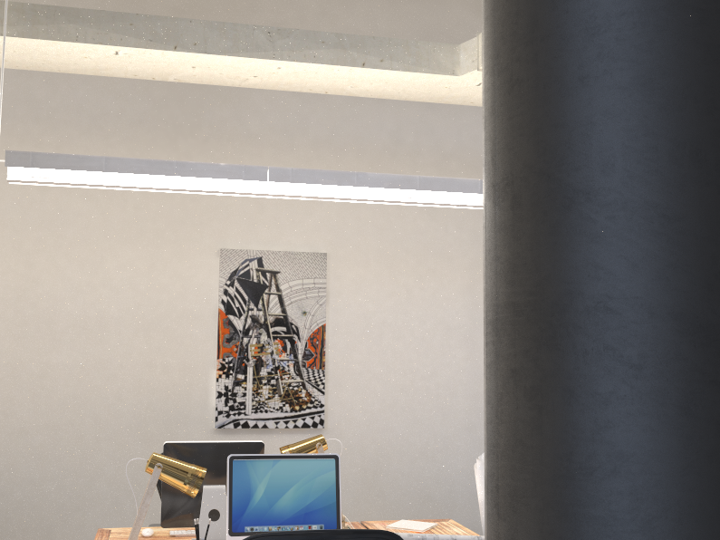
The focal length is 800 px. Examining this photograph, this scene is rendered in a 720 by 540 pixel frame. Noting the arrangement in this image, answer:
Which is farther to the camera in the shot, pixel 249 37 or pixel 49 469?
pixel 49 469

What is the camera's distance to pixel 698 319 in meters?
1.02

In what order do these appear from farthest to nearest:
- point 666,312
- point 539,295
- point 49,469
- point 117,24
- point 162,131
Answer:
1. point 162,131
2. point 49,469
3. point 117,24
4. point 539,295
5. point 666,312

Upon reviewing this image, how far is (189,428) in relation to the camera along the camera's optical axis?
5.20 metres

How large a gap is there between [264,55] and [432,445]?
2949 mm

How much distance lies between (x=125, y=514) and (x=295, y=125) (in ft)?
9.24

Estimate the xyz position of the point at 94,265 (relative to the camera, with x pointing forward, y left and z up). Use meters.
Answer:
(5.16, 1.73, 0.03)

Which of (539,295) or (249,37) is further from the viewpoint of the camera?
(249,37)

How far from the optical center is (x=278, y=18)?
18.5 feet

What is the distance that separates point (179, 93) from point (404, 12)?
1.75 m

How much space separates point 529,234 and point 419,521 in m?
3.60

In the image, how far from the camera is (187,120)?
17.7 feet

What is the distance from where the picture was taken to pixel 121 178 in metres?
3.70

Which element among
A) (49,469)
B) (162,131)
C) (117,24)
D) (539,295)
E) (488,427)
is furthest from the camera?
(162,131)

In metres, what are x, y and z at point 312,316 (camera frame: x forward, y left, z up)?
(5.43, 0.33, -0.32)

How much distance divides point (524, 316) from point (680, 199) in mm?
257

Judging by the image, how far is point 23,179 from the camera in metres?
3.59

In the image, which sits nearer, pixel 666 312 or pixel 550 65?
pixel 666 312

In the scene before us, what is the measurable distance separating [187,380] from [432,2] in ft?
10.6

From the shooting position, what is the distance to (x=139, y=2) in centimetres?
540

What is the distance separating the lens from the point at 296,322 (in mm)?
5394

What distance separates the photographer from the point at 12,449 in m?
4.92

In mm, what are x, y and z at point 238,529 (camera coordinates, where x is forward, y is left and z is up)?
(3277, 499, -1066)
